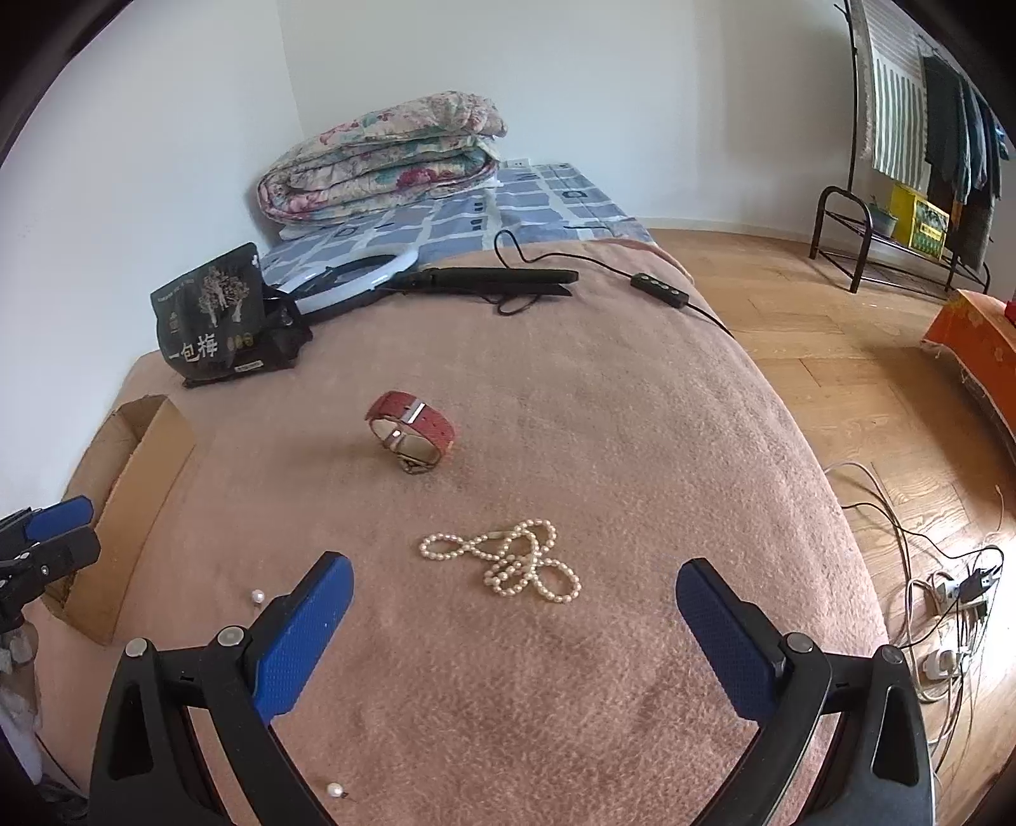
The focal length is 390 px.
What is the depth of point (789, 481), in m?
0.215
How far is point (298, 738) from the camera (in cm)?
14.3
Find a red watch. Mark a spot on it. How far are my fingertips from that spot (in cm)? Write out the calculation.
Where the fingertips would meet: at (513, 549), depth ≈ 12.9 cm
Red watch: at (413, 428), depth ≈ 22.5 cm
Forward = object depth - fingertip depth = 22.5 - 12.9 = 9.6 cm
Right of the fingertips ≈ -5.8 cm
Down from the fingertips ≈ -4.4 cm
Total distance = √(forward² + right² + down²) = √(9.6² + (-5.8)² + (-4.4)²) = 12.0 cm
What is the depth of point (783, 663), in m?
0.055
